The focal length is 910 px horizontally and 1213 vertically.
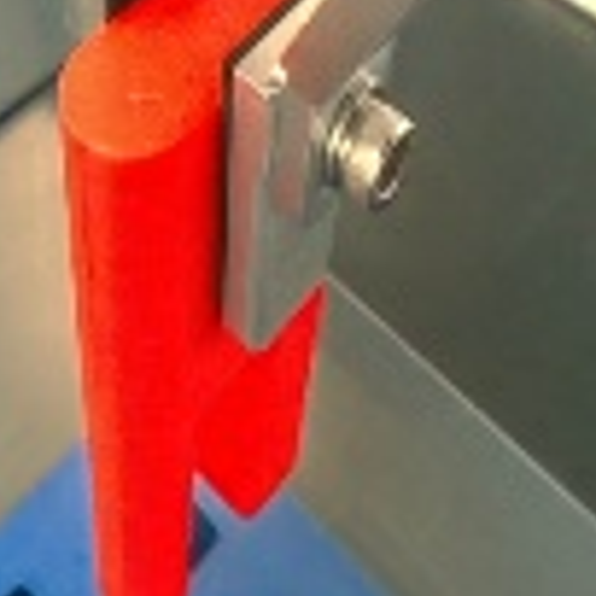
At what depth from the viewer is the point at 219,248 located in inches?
5.32

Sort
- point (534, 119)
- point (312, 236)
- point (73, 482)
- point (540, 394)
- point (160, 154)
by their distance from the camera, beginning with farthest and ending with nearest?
point (540, 394) > point (534, 119) > point (73, 482) > point (312, 236) > point (160, 154)

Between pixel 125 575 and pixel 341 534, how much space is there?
10.73 inches

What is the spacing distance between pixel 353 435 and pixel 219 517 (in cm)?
10.7

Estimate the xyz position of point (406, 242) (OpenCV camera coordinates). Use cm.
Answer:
(5.3, -2.0, 48.2)

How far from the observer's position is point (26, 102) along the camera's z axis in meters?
0.570

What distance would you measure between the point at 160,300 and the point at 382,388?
1.177 feet

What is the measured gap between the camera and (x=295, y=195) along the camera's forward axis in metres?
0.122

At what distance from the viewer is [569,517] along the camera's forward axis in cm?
45.3

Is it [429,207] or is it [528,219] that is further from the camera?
[429,207]

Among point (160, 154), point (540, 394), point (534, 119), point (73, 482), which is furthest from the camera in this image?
point (540, 394)

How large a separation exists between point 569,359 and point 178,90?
35.2 cm

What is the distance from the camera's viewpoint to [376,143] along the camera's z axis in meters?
0.119

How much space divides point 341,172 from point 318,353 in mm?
371

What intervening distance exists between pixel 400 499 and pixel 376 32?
356mm

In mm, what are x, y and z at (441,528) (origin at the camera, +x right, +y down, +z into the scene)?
(67, 83, 443)

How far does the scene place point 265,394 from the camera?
17.9cm

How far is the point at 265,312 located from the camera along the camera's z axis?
0.139 meters

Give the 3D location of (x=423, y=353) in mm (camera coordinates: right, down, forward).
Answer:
(64, 23, 494)

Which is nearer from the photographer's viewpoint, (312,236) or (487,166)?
(312,236)

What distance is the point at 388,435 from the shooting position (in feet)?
1.534

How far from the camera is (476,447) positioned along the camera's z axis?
18.46 inches

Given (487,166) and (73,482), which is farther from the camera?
(487,166)
